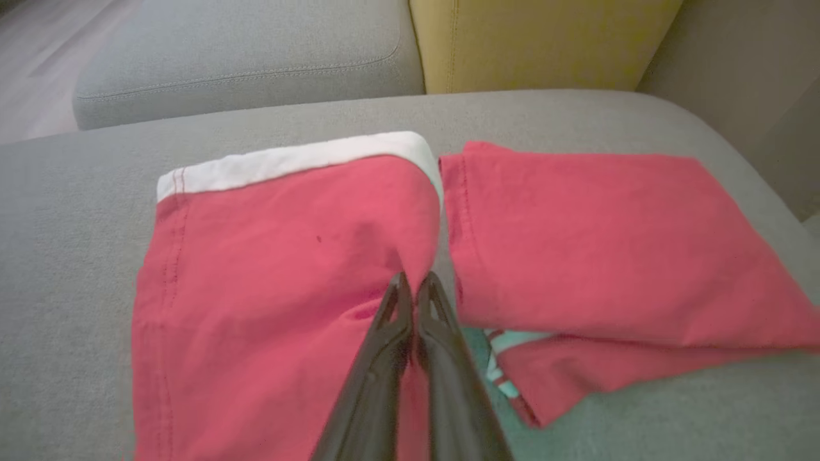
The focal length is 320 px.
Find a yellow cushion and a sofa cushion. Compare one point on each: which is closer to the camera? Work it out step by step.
Yellow cushion: pixel (496, 43), depth ≈ 38.7 cm
Sofa cushion: pixel (203, 56), depth ≈ 45.6 cm
Depths: 38.7 < 45.6
Closer: yellow cushion
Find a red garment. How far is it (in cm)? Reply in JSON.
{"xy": [613, 260], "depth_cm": 17.5}
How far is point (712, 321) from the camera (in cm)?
16.1
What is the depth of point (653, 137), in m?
0.30
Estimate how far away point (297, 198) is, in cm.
13.8
